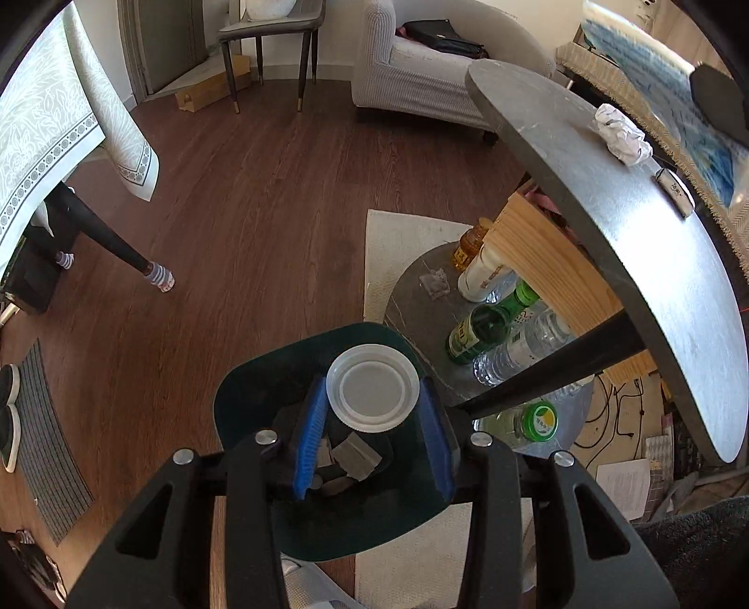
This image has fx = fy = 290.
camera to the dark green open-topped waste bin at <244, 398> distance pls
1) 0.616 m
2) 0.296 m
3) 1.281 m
2) 0.296 m

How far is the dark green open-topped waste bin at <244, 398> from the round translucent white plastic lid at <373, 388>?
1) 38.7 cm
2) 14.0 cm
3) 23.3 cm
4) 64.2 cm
3) 23.3 cm

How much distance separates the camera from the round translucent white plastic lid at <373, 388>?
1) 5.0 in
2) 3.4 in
1) 5.0 in

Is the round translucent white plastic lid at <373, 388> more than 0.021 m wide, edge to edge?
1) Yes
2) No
1) Yes

